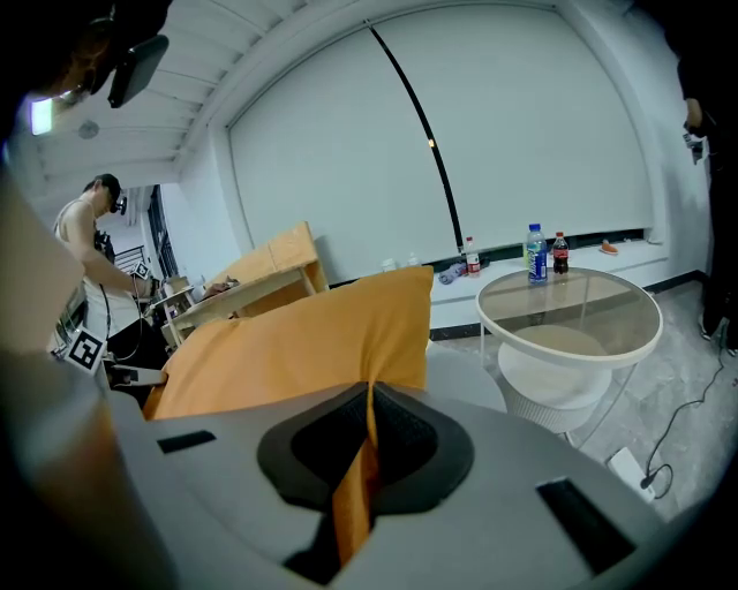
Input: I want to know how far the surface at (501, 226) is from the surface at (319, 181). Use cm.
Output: Approximately 127.1 cm.
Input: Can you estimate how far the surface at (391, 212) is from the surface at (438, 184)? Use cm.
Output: Approximately 34.4 cm.
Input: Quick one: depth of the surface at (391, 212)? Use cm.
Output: Approximately 106.7 cm.
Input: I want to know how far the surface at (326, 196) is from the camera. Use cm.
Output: Approximately 115.6 cm.
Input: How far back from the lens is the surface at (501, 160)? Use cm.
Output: Approximately 72.6 cm.
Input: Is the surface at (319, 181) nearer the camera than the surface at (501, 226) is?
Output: No.
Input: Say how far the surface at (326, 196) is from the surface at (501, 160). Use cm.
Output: Approximately 117.6 cm.
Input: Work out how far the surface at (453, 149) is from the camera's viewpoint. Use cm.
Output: Approximately 79.8 cm.
